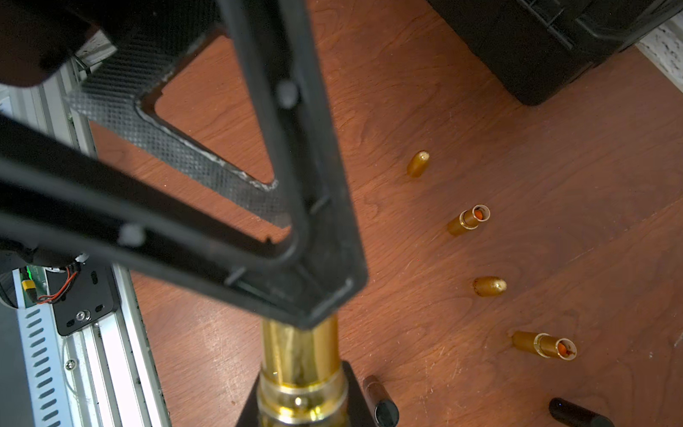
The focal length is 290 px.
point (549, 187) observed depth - 0.366 metres
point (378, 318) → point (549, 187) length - 0.250 metres
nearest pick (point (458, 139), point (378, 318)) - point (378, 318)
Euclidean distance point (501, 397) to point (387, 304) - 0.137 metres
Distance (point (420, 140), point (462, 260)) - 0.145 metres
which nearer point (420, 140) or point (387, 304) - point (387, 304)
